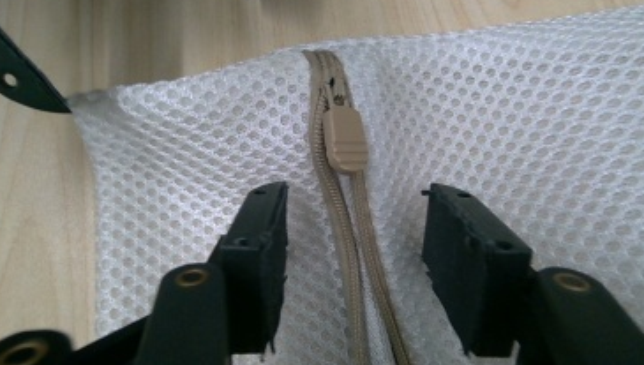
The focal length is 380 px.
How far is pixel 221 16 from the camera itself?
0.453 feet

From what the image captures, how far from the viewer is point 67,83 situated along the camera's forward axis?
129mm

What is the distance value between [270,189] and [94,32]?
102 mm

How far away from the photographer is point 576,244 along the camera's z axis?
0.103m

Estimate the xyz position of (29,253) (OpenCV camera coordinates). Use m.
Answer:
(-0.086, 0.021, 0.111)

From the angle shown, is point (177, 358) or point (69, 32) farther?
point (69, 32)

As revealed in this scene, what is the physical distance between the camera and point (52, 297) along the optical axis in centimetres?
10.7

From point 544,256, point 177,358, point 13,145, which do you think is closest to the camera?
point 177,358

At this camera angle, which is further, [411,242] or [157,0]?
[157,0]

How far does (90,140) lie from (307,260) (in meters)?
0.076

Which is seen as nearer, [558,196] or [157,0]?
[558,196]

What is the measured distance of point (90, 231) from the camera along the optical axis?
4.45 inches

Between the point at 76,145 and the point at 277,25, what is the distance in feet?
0.257

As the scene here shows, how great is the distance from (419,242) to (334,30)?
0.081 metres

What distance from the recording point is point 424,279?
0.335ft

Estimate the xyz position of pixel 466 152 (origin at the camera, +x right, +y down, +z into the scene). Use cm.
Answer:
(4.4, -0.9, 11.7)

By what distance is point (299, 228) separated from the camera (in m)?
0.106

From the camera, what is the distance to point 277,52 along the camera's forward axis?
0.130 metres

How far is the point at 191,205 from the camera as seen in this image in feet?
0.348

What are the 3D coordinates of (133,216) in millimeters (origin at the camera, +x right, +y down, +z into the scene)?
(-57, 10, 114)

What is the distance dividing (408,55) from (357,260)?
0.071 metres

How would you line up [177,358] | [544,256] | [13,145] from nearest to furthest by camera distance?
[177,358] < [544,256] < [13,145]
